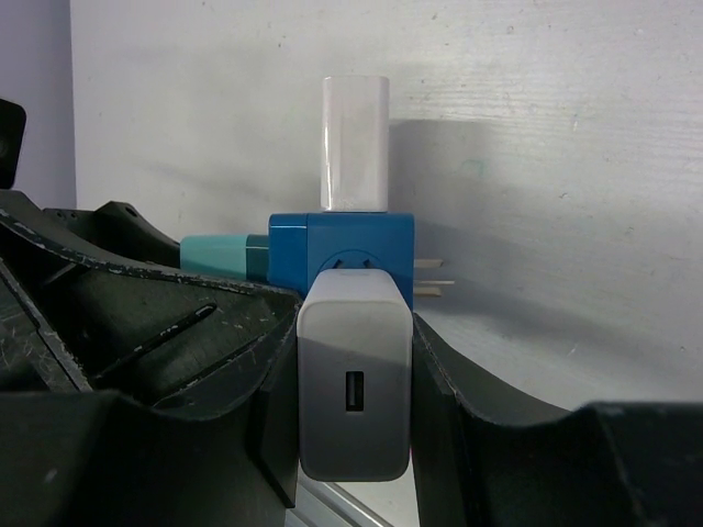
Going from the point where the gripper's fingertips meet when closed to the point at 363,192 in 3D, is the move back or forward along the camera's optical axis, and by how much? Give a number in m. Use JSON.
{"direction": "forward", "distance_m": 0.028}

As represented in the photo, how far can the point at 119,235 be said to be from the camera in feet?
0.75

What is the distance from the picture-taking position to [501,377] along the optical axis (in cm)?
21.7

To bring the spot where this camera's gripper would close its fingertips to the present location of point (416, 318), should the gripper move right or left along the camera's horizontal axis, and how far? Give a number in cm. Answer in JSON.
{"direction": "right", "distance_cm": 1.9}

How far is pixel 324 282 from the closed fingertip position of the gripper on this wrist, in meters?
0.02

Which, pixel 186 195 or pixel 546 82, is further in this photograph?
pixel 186 195

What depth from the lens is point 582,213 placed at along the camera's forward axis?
0.606ft

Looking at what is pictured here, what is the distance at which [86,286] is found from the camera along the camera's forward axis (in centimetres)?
15.9

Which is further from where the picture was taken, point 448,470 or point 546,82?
point 546,82

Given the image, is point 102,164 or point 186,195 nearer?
point 186,195

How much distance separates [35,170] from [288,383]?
601 millimetres

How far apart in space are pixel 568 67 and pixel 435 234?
9.6 centimetres

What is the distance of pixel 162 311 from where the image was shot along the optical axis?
16.2cm

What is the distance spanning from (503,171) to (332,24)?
0.14m

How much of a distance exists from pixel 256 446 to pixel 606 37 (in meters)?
0.20

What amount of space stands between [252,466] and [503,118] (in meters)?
0.19

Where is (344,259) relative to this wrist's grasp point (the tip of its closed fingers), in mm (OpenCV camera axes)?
(-5, -22, 19)

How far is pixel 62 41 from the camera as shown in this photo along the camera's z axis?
0.52 meters

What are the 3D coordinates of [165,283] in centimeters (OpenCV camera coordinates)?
(-7.3, 0.5, 16.2)

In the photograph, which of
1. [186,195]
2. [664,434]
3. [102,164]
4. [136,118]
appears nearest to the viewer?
[664,434]

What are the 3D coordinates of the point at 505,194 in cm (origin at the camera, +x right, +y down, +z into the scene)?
(6.9, -3.6, 20.4)

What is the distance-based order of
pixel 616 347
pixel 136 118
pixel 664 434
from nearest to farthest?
pixel 664 434 < pixel 616 347 < pixel 136 118

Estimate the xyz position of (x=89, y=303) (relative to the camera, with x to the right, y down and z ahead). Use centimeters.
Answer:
(-10.1, 1.2, 15.9)

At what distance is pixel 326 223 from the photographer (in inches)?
6.66

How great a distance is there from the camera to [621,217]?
0.18 m

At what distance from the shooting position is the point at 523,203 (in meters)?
0.20

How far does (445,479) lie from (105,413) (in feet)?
0.19
